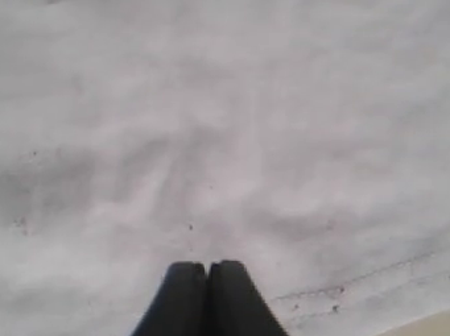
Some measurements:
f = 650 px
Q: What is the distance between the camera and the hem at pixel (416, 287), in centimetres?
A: The hem at pixel (416, 287) sits about 20 centimeters away.
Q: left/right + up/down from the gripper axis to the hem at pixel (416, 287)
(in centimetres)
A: The in-plane displacement from the gripper axis to the hem at pixel (416, 287) amounts to 7 centimeters to the right and 4 centimeters down.
